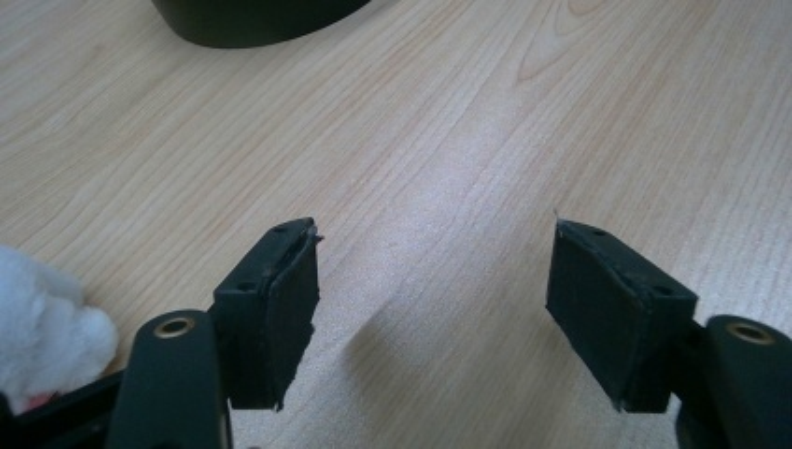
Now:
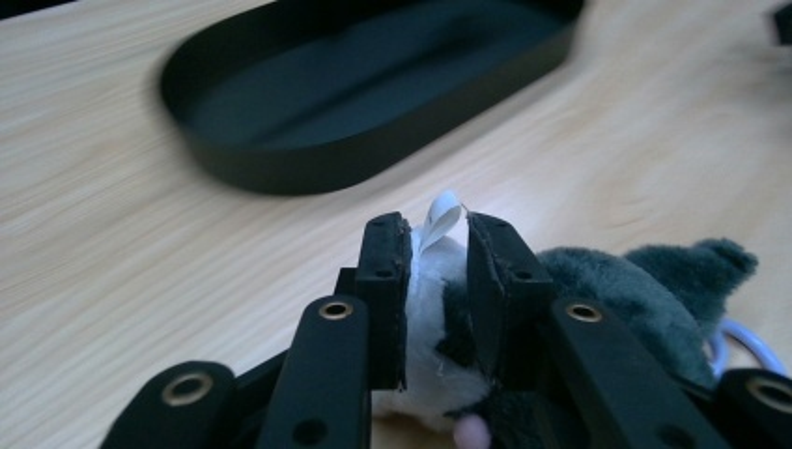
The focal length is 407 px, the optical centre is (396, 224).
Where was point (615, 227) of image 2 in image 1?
out of view
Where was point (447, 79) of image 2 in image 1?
out of view
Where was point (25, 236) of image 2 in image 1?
[54, 134]
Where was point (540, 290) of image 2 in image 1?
on the gripper
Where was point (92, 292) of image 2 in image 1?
[132, 157]
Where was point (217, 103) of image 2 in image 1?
out of view
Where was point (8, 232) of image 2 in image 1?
[38, 135]
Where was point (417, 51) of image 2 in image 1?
out of view
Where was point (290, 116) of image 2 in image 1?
out of view
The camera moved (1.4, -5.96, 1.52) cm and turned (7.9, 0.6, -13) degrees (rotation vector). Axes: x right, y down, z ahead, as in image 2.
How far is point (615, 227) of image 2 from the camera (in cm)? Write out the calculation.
Same point in image 1: out of view, so can't triangulate
Depth by eye ≈ 18.3 cm
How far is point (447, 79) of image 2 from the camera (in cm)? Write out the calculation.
Same point in image 1: out of view, so can't triangulate
Depth by eye ≈ 26.2 cm
